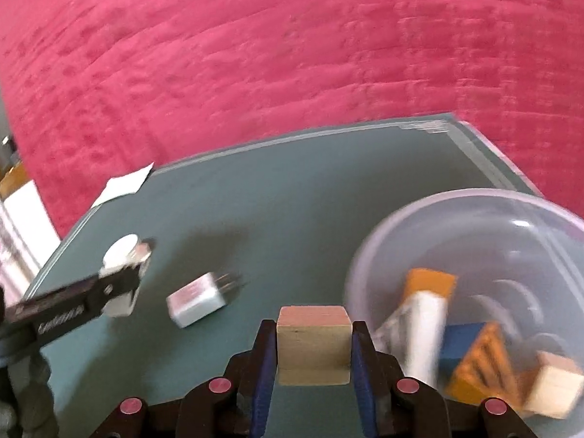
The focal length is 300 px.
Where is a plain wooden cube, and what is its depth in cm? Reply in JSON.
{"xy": [313, 344], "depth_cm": 11.0}
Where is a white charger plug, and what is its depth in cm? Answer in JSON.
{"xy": [199, 299], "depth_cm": 22.7}
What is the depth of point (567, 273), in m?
0.18
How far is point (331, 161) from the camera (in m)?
0.41
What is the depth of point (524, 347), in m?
0.15
